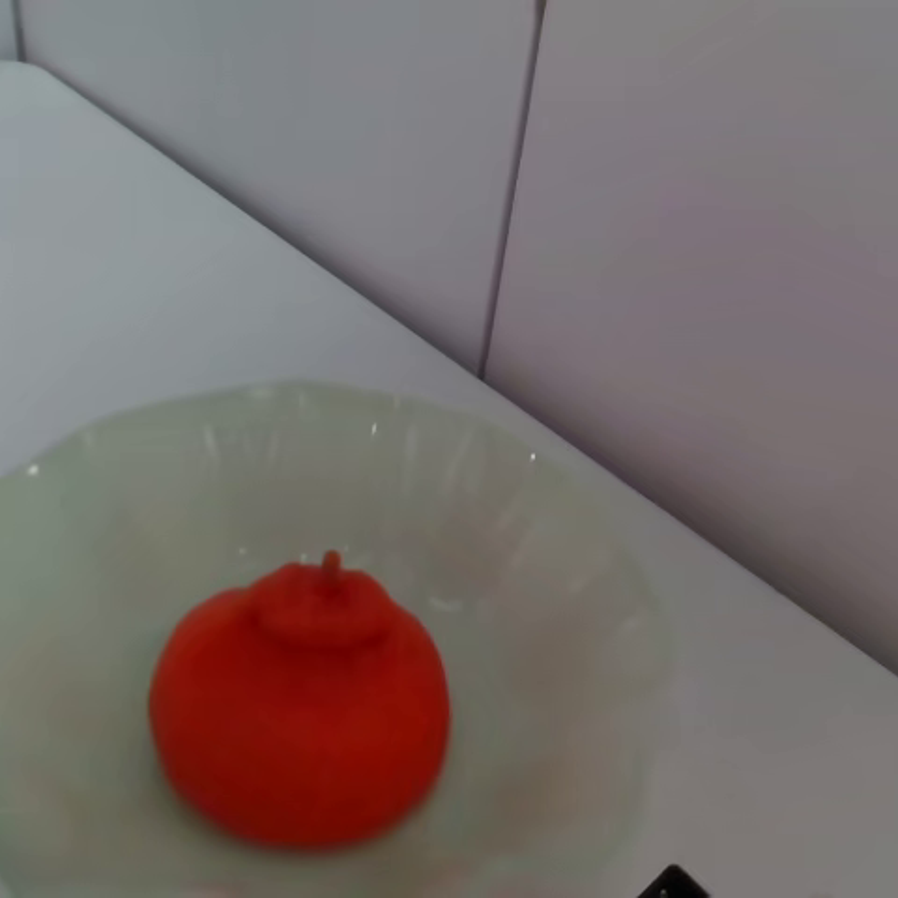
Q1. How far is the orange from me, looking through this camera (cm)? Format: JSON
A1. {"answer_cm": 31.1}

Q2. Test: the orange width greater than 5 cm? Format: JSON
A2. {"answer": true}

